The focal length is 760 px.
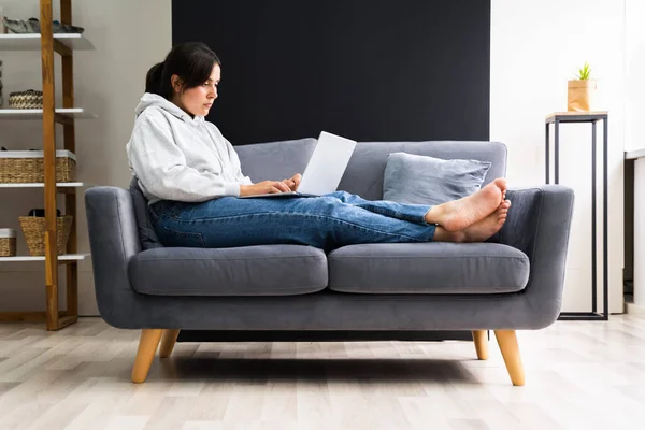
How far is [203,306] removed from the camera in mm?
2350

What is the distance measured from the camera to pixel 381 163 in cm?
306

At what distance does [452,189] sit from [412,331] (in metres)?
0.74

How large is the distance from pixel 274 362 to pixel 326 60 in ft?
4.60

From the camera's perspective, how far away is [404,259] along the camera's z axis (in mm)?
2275

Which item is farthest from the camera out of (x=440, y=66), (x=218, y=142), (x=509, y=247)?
(x=440, y=66)

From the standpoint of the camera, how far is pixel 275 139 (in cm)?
340

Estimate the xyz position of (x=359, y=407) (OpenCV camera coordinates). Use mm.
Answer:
(99, 517, 2039)

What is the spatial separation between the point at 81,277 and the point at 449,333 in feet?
7.06

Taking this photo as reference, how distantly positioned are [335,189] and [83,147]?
1921 mm

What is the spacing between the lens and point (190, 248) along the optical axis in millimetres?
2365

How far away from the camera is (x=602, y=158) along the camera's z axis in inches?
168

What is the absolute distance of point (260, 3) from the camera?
11.1ft

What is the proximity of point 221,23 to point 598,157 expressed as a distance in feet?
7.35

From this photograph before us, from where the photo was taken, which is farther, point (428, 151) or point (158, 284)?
point (428, 151)

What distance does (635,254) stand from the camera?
428cm

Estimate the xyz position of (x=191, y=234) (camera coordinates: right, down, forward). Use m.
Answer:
(-0.42, 0.06, 2.44)

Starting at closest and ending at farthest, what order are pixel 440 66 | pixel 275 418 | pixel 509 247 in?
1. pixel 275 418
2. pixel 509 247
3. pixel 440 66

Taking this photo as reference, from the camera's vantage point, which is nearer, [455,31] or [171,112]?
[171,112]

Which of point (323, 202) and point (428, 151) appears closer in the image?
point (323, 202)

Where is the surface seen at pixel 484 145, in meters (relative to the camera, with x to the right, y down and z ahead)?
(0.65, -0.28, 3.04)

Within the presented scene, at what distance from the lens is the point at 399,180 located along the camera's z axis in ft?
9.56

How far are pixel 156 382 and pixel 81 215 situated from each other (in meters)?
2.10
